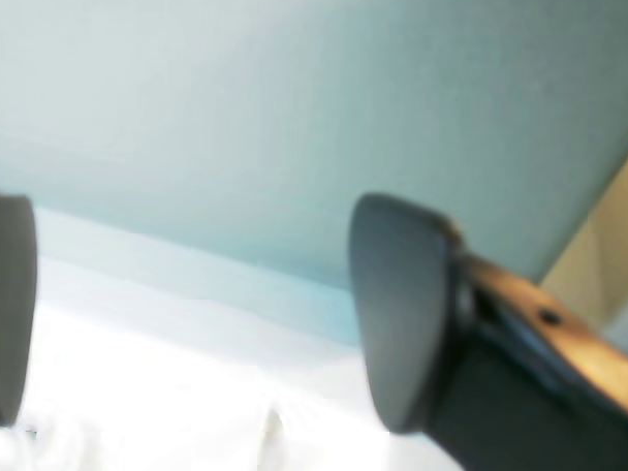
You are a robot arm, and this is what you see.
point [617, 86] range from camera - 36.4 centimeters.
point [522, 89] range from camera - 37.6 centimeters.
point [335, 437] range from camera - 44.6 centimeters.
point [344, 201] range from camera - 47.1 centimeters.
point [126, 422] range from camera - 41.8 centimeters.
